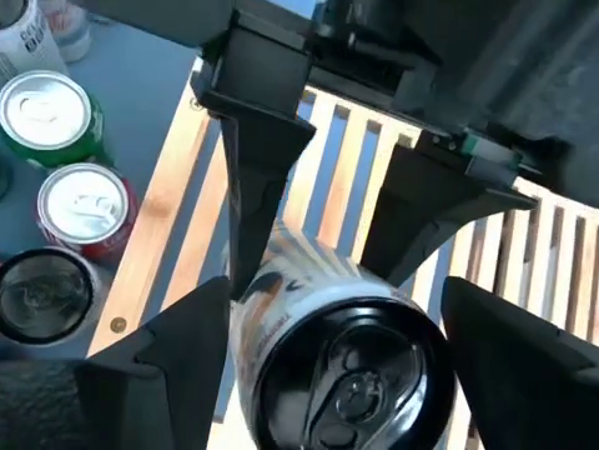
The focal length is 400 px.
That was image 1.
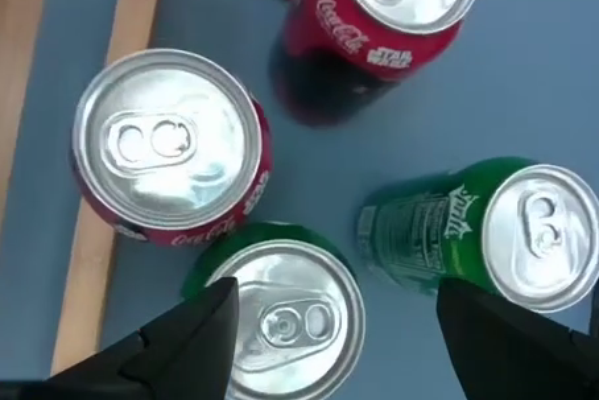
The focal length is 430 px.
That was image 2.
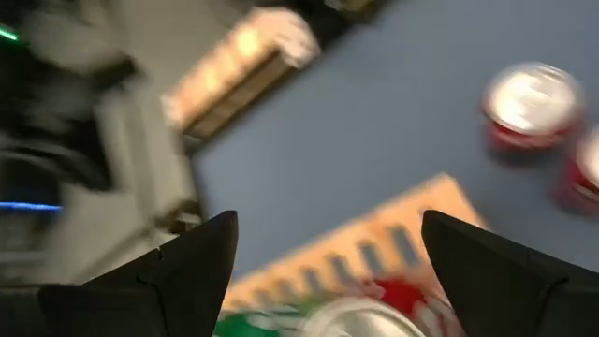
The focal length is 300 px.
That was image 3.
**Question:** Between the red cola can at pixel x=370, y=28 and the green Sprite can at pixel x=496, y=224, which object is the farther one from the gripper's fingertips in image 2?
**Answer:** red cola can

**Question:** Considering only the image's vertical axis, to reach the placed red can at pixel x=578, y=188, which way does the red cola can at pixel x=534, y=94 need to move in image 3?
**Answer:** down

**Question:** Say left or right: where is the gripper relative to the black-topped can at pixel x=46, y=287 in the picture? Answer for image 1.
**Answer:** right

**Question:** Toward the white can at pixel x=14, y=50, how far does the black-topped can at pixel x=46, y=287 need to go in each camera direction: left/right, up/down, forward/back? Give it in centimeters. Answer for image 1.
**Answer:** 3.7 left, 14.6 up, 2.4 forward

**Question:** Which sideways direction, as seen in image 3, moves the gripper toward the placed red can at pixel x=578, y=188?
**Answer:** right

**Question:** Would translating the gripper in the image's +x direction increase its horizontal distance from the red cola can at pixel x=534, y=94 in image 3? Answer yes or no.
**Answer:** no

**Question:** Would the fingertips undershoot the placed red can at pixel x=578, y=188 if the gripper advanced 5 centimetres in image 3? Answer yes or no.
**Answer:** yes

